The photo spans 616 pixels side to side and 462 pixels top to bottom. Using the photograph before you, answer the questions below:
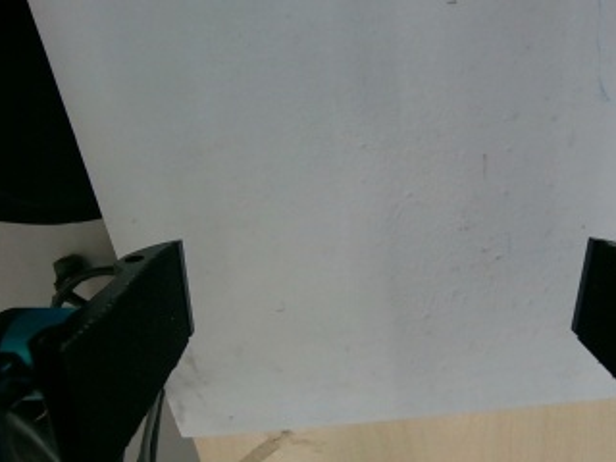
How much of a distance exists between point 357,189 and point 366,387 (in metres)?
0.146

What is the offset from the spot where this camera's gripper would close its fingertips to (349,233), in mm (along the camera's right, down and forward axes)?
(10, -5, 149)

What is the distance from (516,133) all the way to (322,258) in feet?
0.451

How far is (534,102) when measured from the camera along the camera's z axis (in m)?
0.225

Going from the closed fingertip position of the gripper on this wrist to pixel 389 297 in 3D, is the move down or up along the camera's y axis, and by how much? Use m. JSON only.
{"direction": "down", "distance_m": 0.037}

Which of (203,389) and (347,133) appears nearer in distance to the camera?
(347,133)

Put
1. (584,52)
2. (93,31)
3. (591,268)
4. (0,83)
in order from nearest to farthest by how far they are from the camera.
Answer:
(591,268)
(584,52)
(93,31)
(0,83)

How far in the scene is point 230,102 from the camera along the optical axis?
0.793 ft

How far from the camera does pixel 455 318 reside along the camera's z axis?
273mm

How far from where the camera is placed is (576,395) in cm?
28.4

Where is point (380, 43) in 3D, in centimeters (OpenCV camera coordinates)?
(3.9, -10.2, 22.3)

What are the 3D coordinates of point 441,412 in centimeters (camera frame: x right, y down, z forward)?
(9.8, 13.3, 29.9)

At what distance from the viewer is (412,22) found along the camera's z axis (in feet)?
0.717

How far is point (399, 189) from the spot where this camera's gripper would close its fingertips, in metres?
0.146

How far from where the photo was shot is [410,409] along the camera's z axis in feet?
0.986

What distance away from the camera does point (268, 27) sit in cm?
22.7

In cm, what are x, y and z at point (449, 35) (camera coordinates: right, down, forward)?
(7.6, -10.5, 21.9)

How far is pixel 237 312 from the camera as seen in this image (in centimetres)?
28.7

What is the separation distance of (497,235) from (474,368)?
0.099 m

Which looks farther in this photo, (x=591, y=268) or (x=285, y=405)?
(x=285, y=405)

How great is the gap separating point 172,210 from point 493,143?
0.198 meters

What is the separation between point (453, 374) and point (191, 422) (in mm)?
199

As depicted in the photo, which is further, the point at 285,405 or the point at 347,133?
the point at 285,405

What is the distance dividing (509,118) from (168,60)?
7.65 inches

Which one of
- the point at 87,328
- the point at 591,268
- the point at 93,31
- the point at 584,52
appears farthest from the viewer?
the point at 93,31

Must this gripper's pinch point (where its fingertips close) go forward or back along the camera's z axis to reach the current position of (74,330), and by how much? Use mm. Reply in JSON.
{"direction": "back", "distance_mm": 47}

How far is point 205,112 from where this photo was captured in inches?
9.65
